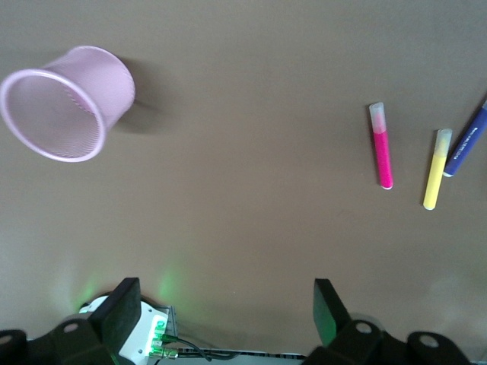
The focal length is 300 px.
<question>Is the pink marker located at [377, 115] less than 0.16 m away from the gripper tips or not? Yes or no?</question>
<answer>No.</answer>
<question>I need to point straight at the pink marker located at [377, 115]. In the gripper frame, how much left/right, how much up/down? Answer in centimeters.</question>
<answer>16.6 cm right; 12.8 cm up.</answer>
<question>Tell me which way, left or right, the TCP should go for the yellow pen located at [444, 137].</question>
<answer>Right.</answer>
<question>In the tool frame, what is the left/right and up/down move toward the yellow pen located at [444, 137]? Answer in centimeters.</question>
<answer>25.3 cm right; 10.4 cm up.</answer>
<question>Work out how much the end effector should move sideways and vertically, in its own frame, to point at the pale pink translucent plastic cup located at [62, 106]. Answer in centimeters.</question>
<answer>19.2 cm left; 13.5 cm up.</answer>
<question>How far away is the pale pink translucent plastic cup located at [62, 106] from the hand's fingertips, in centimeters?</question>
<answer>29.0 cm.</answer>
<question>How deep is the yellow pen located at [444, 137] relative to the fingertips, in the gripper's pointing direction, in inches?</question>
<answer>8.0 in.</answer>
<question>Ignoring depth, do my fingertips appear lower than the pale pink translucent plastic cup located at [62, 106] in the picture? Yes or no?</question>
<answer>Yes.</answer>
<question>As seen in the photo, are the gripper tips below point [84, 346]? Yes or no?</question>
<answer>No.</answer>
